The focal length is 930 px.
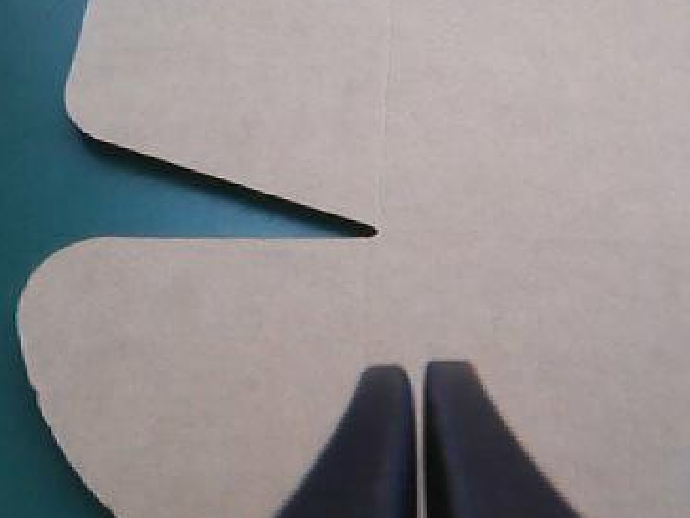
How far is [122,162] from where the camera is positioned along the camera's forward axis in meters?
0.276

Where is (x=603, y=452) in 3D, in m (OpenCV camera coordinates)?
(0.066, 0.049, 0.240)

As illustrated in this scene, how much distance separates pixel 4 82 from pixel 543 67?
0.540 ft

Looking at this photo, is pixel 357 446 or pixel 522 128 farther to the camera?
pixel 522 128

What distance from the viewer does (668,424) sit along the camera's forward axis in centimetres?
24.1

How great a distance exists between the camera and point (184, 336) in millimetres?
261

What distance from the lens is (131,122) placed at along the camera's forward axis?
0.927ft

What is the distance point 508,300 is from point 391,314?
1.29 inches

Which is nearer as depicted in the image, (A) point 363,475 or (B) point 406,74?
(A) point 363,475

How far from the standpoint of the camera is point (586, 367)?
0.816 ft

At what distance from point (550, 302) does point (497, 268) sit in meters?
0.017

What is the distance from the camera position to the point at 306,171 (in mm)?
278

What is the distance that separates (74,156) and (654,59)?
0.586 feet

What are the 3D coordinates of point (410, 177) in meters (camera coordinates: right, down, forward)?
(0.019, -0.024, 0.275)

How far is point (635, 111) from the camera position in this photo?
0.279 metres

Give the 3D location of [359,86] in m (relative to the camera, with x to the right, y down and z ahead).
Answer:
(0.004, -0.054, 0.289)

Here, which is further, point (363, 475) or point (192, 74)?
point (192, 74)

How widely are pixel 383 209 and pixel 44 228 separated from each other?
9.5 centimetres

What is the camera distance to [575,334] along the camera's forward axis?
252 millimetres

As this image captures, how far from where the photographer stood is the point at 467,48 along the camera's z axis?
29.3 cm

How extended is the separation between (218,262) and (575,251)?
0.100 meters
